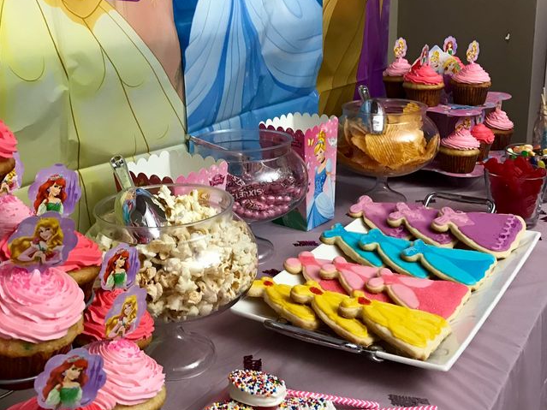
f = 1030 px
**need width of the round glass candy bowl at (186, 267)
[inches] Just the number.**
6.7

**How far should the jaws open to grab the white scalloped popcorn box at (317, 163)? [inches] Just the number.**
4.1

**How far does the white scalloped popcorn box at (317, 163) lie from the point of view of this shot? [inches] Just the number.**
50.5

